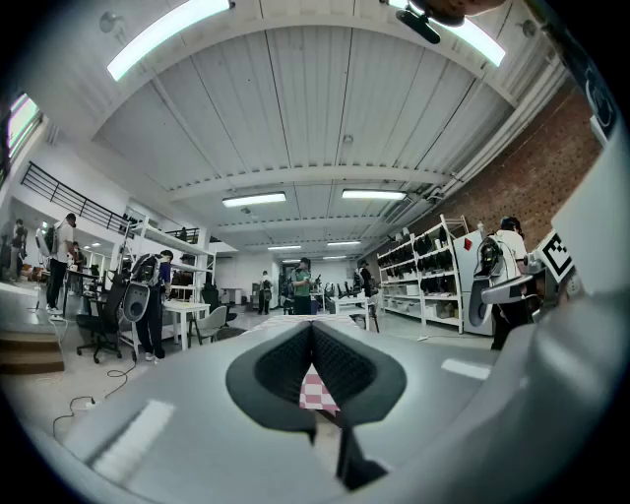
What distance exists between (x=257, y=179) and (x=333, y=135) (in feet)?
4.502

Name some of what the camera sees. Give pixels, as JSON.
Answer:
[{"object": "checked tablecloth", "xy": [315, 391]}]

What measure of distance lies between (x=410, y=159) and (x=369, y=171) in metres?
0.785

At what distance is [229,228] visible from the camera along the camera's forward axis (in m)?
4.199

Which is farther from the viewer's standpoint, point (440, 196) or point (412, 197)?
point (412, 197)

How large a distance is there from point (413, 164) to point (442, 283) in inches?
90.11

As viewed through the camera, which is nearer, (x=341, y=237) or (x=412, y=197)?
(x=412, y=197)

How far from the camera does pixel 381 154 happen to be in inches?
78.41

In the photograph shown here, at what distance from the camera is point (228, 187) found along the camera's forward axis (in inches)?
89.93

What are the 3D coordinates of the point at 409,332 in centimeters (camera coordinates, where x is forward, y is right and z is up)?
(235.7, 193.8, -162.9)

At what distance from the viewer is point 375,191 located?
2.375m

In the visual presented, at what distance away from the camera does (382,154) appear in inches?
78.12

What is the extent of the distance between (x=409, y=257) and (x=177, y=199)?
5.411m

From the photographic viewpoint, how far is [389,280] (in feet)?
13.757

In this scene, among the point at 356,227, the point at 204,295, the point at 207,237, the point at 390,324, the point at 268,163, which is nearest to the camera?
the point at 268,163

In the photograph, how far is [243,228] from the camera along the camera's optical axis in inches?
166.15

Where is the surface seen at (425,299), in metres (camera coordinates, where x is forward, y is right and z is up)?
(2.713, 2.579, -1.131)

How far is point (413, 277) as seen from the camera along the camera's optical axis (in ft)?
10.101
